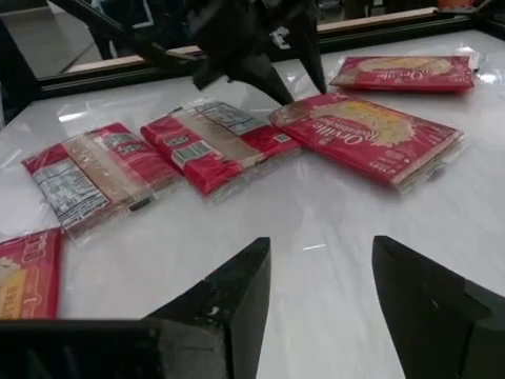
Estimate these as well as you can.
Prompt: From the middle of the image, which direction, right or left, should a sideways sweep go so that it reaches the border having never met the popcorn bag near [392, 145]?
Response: Left.

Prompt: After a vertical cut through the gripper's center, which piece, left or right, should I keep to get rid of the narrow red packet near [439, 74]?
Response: Left.

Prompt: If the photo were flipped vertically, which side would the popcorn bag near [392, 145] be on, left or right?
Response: Right.

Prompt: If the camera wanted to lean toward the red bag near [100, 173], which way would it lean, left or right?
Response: Left.

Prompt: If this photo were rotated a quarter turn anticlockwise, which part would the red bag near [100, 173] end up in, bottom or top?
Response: Bottom.

